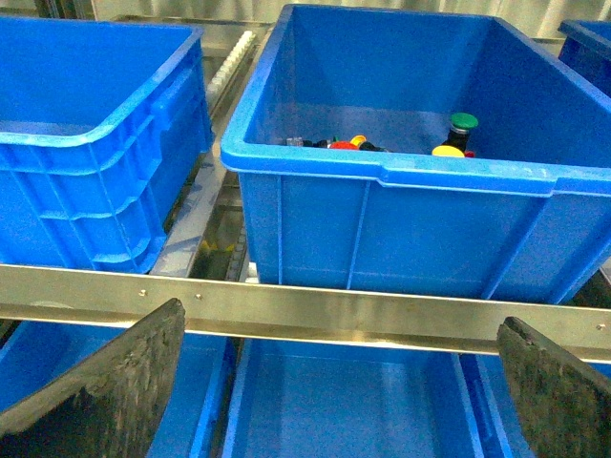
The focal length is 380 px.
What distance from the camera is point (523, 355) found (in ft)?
0.290

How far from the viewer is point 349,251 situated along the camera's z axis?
34.8 cm

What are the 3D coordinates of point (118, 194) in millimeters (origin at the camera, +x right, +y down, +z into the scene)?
(-168, -36, 342)

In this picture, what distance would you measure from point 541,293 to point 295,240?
248 mm

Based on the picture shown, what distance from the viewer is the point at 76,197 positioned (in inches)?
12.89

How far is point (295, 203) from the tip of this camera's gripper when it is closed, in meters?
0.216

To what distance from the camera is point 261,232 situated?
1.115ft

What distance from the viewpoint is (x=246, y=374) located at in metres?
0.744

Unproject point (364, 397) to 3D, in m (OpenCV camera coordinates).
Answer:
(0.134, 0.371, 0.863)

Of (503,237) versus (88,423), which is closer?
(88,423)

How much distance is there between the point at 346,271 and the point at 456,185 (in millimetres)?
139

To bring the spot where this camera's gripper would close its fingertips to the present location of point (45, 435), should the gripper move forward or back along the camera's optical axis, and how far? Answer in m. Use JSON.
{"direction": "back", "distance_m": 0.044}

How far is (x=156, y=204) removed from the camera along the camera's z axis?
414mm

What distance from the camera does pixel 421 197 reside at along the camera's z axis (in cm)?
29.5

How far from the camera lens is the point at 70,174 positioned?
11.85 inches

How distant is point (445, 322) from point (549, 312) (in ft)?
0.294

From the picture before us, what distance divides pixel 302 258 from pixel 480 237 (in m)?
0.157

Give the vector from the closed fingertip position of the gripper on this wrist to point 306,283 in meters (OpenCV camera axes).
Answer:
(-0.007, 0.028, 0.282)

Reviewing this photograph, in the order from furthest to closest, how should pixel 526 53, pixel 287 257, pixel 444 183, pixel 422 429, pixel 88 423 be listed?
pixel 422 429 → pixel 526 53 → pixel 287 257 → pixel 444 183 → pixel 88 423

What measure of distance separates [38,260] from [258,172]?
0.883 ft

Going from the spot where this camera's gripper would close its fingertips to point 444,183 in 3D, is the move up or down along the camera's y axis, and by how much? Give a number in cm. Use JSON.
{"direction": "up", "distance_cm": 5.7}

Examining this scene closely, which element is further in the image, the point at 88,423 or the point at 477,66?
the point at 477,66

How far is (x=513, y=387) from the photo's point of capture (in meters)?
0.092

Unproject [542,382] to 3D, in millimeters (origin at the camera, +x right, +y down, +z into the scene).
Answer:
(52, 32, 82)

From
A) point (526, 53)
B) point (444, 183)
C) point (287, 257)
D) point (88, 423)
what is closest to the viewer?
point (88, 423)

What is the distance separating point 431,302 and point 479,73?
0.479 m

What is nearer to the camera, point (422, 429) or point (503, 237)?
point (503, 237)
